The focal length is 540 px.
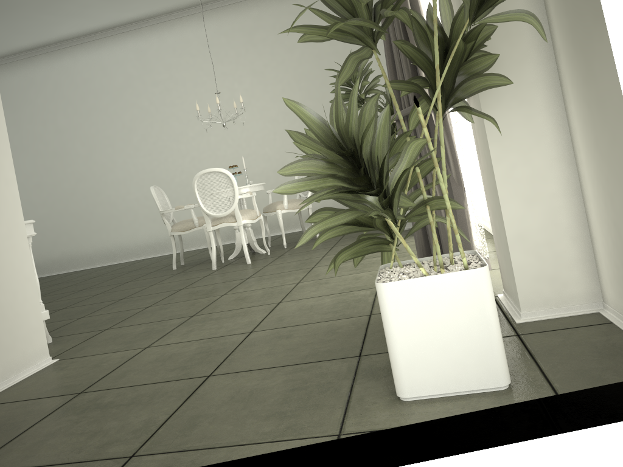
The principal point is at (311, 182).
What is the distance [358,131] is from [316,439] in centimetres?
85

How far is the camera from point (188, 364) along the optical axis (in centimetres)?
238

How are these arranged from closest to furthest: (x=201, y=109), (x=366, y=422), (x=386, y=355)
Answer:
1. (x=366, y=422)
2. (x=386, y=355)
3. (x=201, y=109)

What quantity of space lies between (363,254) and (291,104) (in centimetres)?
64

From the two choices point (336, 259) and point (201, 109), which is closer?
point (336, 259)

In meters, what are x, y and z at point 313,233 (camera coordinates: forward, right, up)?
(1.56, 0.01, -0.15)

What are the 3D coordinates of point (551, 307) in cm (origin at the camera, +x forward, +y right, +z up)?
(208, 93, -48)

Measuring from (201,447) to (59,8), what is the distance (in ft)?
26.5

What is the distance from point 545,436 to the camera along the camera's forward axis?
143 centimetres

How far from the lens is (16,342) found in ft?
8.90

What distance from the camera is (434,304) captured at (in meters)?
1.54

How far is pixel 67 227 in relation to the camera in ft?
31.3

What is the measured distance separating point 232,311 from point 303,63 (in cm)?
603

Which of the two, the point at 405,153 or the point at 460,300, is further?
the point at 405,153

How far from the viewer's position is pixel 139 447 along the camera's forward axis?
5.29 feet

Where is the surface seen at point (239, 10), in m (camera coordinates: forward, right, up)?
(8.88, -1.19, 2.86)

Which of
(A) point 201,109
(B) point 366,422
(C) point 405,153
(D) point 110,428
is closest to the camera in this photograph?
(B) point 366,422

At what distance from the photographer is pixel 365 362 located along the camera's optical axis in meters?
1.96

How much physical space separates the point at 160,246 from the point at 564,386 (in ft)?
27.7

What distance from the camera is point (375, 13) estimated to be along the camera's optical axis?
2.05 m

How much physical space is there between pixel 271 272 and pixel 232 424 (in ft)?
9.99

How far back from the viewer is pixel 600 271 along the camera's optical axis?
6.58 feet

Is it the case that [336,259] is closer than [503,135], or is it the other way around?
[336,259]
